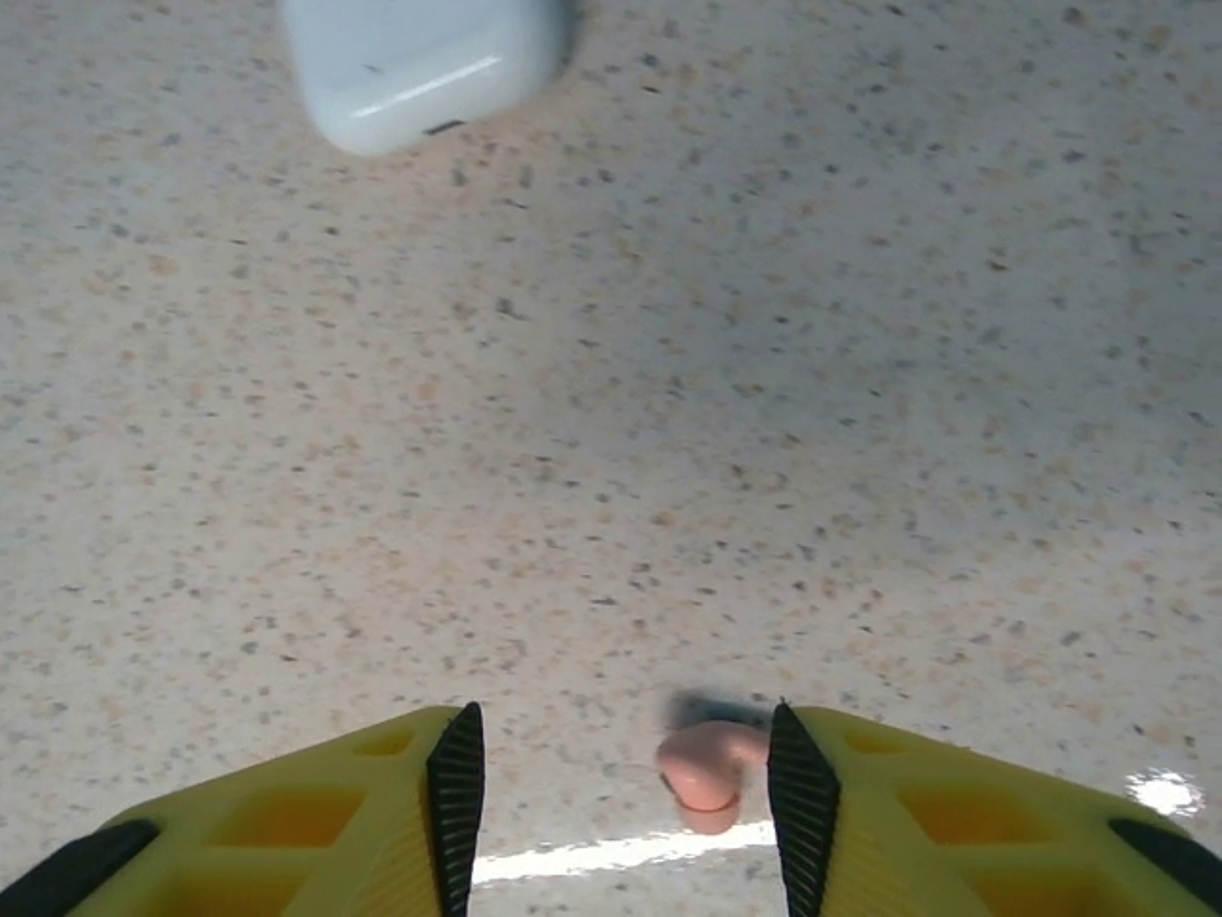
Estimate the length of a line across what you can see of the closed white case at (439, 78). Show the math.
Actual size ≈ 5.5 cm
Edges: (296, 78), (554, 78)
Size in the image = 554 - 296 = 258 px
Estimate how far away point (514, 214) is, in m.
0.163
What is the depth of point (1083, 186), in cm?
13.4
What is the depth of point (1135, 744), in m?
0.138
